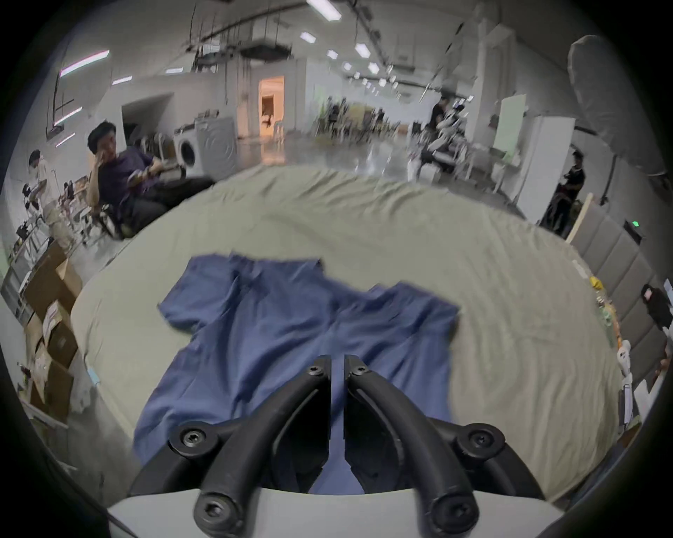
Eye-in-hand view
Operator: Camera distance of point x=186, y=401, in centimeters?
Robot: About 16.7 cm.
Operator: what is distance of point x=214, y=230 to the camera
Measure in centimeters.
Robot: Maybe 45.2 cm.
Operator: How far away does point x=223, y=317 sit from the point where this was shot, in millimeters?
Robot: It's 260 mm away.
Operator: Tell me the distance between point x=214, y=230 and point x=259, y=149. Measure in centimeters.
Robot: 483.2 cm
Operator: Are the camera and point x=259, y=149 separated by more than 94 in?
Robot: Yes
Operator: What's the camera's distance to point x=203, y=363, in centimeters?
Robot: Estimated at 21.0 cm.
